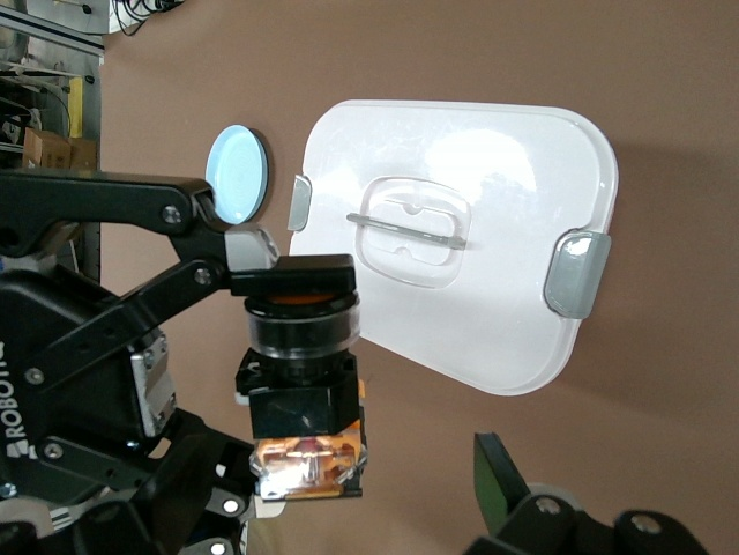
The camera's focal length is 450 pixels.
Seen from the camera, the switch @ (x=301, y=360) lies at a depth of one hundred eighty-seven millimetres.
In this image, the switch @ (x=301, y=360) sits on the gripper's left.
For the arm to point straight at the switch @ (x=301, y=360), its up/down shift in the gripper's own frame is twenty-three millimetres up.
